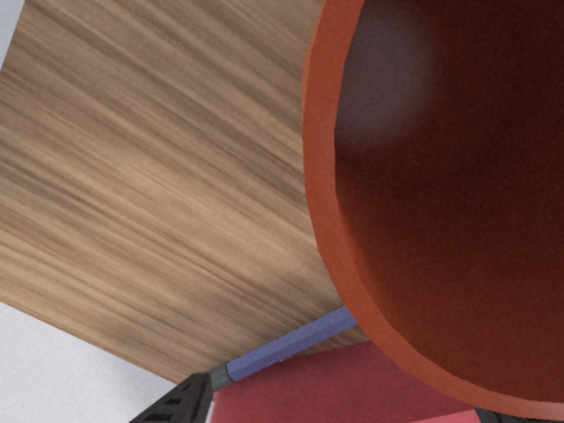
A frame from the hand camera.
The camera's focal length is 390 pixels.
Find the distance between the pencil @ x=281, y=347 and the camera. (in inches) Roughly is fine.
6 inches
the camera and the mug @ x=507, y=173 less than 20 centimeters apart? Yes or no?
yes
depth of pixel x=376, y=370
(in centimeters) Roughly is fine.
15 centimeters
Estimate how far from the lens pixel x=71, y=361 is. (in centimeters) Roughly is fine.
18 centimeters
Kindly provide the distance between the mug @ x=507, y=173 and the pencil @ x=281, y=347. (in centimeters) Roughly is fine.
11 centimeters
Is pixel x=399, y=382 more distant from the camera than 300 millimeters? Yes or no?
no
